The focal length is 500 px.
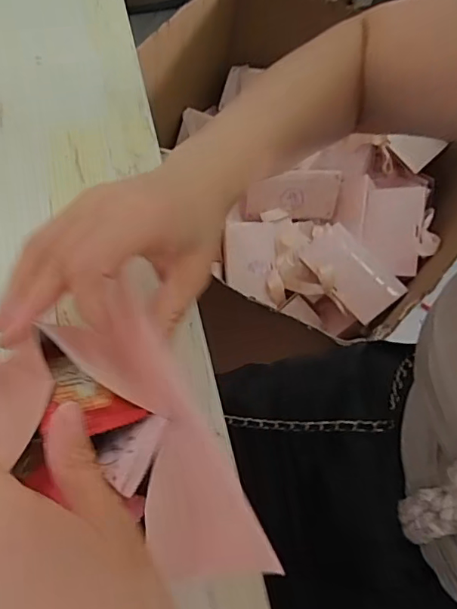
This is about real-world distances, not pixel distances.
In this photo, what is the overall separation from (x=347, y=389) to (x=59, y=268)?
33.0 cm

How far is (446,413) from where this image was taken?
30.0 centimetres

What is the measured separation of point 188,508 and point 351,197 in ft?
2.598

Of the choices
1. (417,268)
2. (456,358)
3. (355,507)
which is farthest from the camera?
(417,268)

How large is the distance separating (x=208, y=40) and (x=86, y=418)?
93.4cm

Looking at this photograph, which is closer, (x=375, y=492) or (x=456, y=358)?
(x=456, y=358)

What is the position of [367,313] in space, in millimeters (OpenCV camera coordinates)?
(206, 21, 862)

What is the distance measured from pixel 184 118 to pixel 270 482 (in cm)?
87.3

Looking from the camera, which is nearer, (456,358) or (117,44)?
(456,358)

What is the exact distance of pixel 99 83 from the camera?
0.416 m

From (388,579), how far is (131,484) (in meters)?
0.239

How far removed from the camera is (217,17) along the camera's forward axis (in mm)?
967

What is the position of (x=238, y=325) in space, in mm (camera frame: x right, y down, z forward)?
(4, 31, 644)

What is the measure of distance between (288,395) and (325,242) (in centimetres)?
44.1

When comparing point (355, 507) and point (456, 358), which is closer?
point (456, 358)

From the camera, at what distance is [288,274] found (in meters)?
0.907

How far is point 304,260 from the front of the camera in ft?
2.889

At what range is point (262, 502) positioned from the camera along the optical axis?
0.412 metres

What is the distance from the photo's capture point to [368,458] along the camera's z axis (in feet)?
1.370

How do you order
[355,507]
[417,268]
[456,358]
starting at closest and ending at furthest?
[456,358] < [355,507] < [417,268]

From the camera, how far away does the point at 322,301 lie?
0.945 metres

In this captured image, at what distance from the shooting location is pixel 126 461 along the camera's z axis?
0.243 meters

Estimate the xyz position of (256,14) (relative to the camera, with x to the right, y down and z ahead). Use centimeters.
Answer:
(3.5, -54.0, 100.9)
